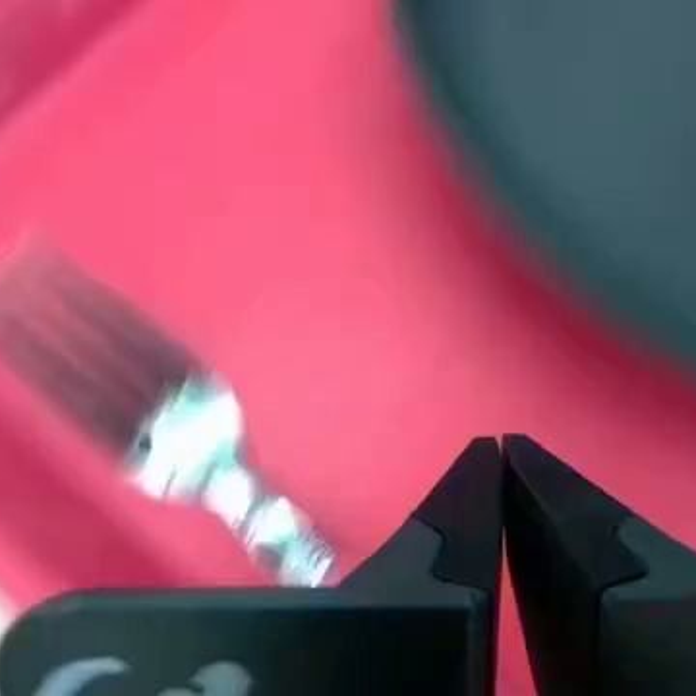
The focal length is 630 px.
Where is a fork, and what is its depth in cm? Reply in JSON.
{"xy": [66, 331], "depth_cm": 15.9}
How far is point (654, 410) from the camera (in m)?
0.162
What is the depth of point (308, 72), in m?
0.183
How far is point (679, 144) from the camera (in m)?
0.175
